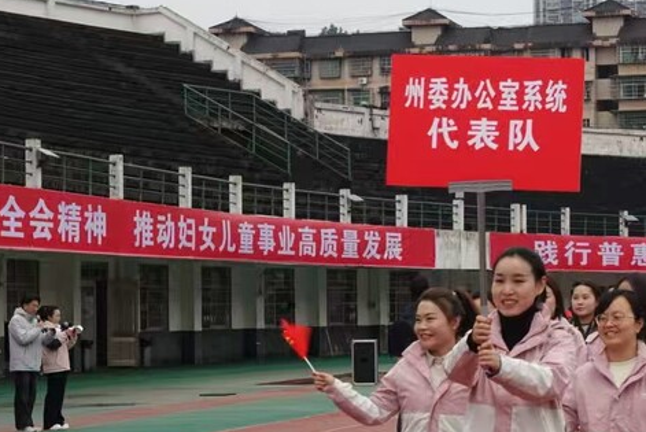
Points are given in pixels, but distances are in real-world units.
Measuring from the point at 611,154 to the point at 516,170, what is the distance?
123 ft

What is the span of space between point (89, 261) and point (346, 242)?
6.89 meters

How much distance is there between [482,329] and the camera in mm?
5343

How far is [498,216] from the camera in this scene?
1924 inches

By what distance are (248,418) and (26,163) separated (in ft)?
32.0

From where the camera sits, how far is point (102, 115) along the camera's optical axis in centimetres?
3817

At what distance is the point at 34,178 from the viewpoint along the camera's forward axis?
29.6 m

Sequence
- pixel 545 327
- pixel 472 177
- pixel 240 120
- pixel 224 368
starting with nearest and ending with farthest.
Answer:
pixel 545 327, pixel 472 177, pixel 224 368, pixel 240 120

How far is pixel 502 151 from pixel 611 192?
120ft

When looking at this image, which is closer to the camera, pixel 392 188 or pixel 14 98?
pixel 14 98

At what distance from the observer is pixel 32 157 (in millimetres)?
29620

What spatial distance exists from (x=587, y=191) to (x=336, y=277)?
1579 cm

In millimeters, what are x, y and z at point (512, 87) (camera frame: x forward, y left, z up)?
(21250, -2541, 1728)

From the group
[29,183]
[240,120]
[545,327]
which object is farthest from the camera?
[240,120]

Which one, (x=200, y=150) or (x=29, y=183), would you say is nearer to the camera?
(x=29, y=183)

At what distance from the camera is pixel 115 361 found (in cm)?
3549

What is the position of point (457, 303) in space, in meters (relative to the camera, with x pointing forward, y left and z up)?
(6.36, -0.54, -0.35)

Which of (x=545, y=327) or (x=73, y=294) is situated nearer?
(x=545, y=327)

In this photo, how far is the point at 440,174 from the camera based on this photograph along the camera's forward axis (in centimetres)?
2120

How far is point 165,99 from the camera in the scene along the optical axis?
42.2 metres

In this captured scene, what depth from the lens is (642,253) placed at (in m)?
48.9

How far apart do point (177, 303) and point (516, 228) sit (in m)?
13.7

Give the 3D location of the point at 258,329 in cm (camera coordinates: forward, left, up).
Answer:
(4058, 165, -292)
